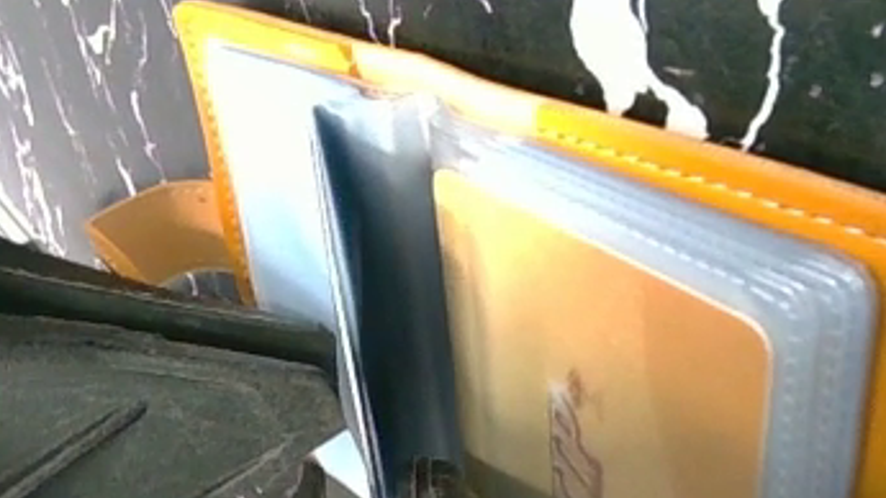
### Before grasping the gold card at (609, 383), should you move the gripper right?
Yep

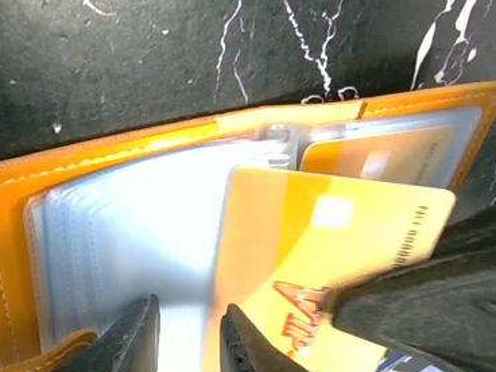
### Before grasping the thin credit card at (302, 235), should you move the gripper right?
Yep

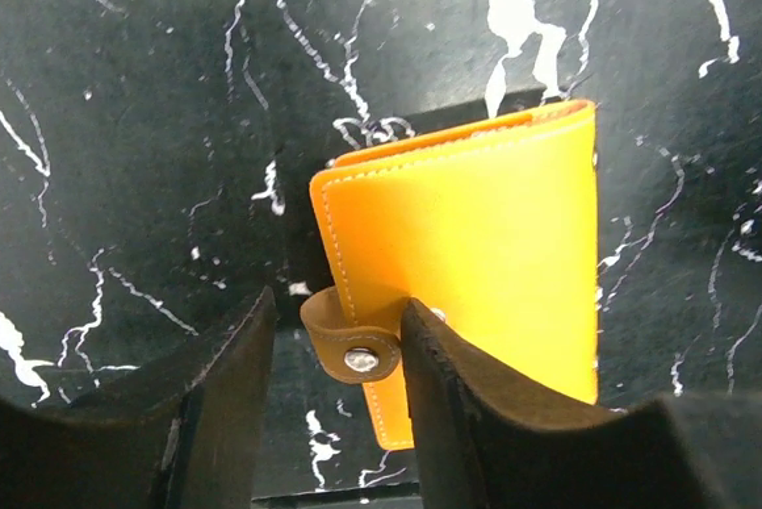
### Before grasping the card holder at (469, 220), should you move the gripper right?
Yep

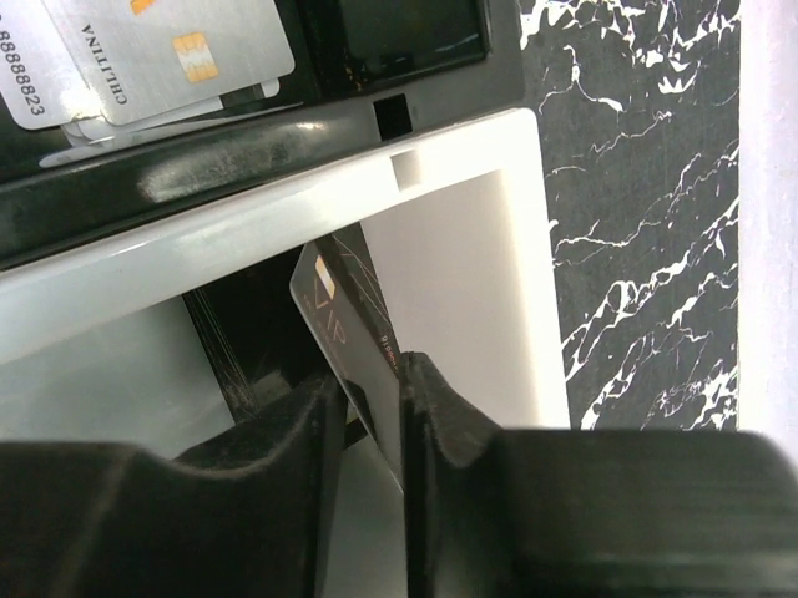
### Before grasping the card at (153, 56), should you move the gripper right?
Nope

